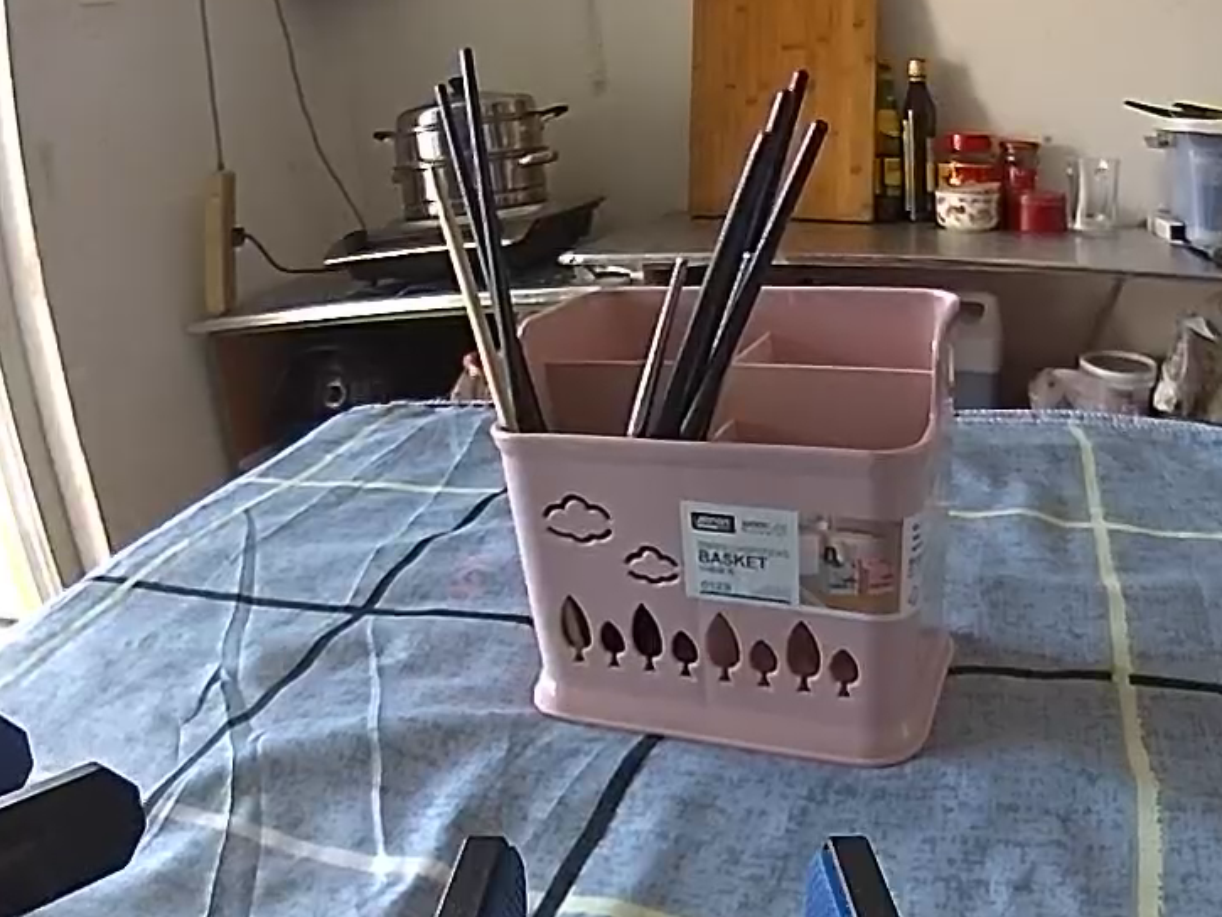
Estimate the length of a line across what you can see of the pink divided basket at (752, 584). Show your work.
Physical span ≈ 14.2 cm
Opposite edges: (514, 518), (942, 526)
Span in the image = √((942 − 514)² + (526 − 518)²) = 428 px
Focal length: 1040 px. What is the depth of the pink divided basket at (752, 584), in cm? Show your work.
Depth = focal length × physical span / span in the image = 1040 × 14.2 / 428 = 34.5 cm
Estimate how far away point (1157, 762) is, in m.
0.313
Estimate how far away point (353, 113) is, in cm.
174.8
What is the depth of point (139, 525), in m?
1.455
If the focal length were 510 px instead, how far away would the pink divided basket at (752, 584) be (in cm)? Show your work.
Depth = focal length × physical span / span in the image = 510 × 14.2 / 428 = 16.9 cm
